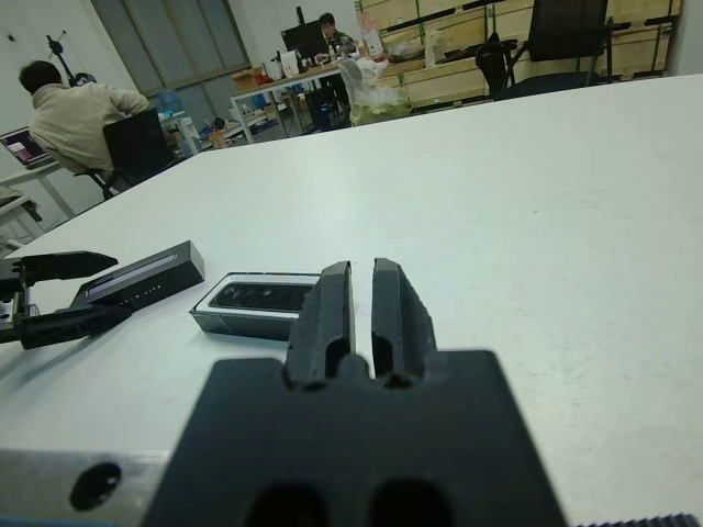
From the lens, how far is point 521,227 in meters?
0.256

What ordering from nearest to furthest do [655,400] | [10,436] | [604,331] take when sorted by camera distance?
1. [655,400]
2. [604,331]
3. [10,436]

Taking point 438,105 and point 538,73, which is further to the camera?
point 438,105

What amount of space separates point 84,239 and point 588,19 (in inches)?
95.98

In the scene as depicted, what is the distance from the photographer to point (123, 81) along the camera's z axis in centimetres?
323.4

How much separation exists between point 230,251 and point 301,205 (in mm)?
107

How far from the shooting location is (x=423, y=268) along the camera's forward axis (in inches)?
9.63

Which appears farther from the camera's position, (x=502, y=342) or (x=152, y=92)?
(x=152, y=92)

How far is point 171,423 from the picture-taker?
0.608 feet

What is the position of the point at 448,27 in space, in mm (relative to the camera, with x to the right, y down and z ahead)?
(600, -1778, 2264)

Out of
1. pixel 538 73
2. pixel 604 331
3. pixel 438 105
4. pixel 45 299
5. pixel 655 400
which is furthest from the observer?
pixel 438 105

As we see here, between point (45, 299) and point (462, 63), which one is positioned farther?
point (462, 63)

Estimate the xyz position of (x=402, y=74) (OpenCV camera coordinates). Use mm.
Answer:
(275, -1445, 2261)

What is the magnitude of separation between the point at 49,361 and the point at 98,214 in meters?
0.484

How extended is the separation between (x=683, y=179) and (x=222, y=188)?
58.6 centimetres

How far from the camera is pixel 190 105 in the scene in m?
3.921

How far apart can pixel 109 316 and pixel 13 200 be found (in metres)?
1.499

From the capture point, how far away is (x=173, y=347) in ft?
0.793

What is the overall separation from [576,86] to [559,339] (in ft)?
6.409

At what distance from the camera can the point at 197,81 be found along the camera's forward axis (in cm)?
392.9

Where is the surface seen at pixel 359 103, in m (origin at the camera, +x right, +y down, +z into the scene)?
(-0.023, -1.250, 2.285)

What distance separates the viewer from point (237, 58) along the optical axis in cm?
425.0

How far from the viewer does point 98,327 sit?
0.907ft
